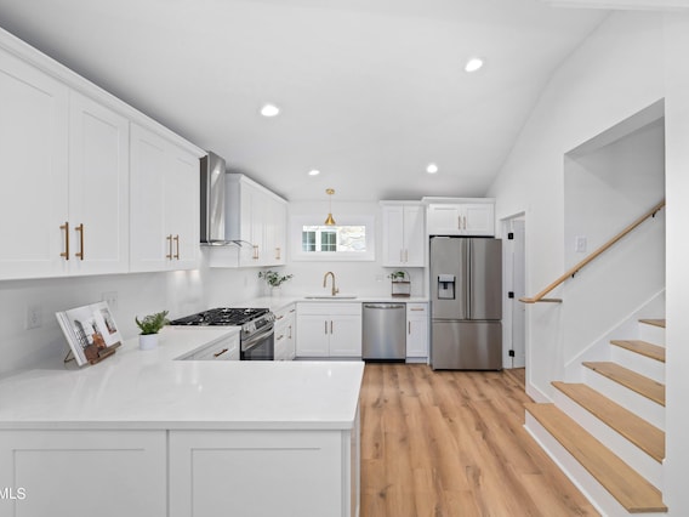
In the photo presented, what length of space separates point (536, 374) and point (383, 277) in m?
2.64

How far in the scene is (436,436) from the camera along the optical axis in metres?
3.04

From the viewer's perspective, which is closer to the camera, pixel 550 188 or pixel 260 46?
pixel 260 46

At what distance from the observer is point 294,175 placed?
497 centimetres

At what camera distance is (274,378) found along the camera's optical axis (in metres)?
1.74

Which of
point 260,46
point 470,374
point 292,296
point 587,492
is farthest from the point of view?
point 292,296

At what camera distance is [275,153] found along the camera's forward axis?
14.0 feet

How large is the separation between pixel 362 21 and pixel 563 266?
245cm

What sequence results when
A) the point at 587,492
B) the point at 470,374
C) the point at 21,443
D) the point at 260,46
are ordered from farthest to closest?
1. the point at 470,374
2. the point at 260,46
3. the point at 587,492
4. the point at 21,443

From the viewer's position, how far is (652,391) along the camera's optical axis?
242cm

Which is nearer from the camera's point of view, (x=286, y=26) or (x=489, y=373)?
(x=286, y=26)

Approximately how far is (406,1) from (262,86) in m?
1.28

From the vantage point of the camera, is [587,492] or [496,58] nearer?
[587,492]

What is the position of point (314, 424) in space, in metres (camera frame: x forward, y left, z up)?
(1.29, 0.10, -0.55)

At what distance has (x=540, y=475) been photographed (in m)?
2.49

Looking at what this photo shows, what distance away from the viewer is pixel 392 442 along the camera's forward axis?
2951 millimetres

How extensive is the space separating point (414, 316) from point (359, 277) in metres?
1.11

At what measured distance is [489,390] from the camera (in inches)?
163

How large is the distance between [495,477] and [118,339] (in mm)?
2465

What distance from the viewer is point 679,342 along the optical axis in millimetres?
1701

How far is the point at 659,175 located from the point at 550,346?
167cm

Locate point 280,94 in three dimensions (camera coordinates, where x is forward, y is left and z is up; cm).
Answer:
(324, 53, 136)

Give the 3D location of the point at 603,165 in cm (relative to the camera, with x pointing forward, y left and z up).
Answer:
(317, -213, 76)
